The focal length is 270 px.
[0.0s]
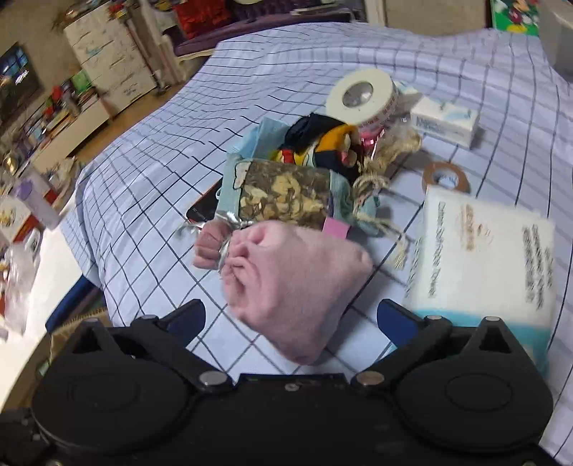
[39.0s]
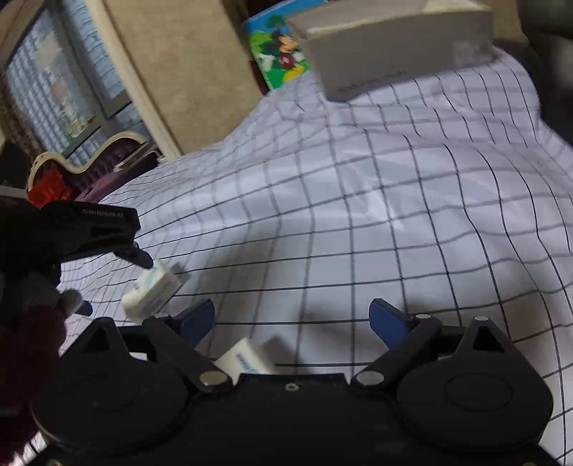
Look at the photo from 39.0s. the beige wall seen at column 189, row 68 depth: 60 centimetres
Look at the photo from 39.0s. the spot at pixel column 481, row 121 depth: 30 centimetres
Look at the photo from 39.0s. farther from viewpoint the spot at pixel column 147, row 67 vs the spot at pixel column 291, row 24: the spot at pixel column 147, row 67
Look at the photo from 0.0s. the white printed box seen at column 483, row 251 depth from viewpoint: 12 centimetres
